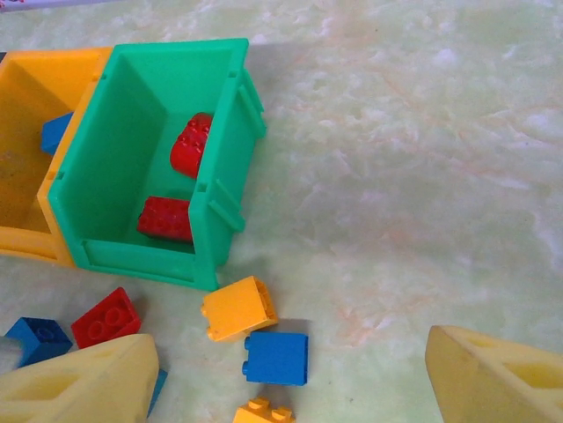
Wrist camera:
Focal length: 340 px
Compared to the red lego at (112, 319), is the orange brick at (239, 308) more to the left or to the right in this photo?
right
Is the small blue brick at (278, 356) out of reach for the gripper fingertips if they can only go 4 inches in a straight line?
yes
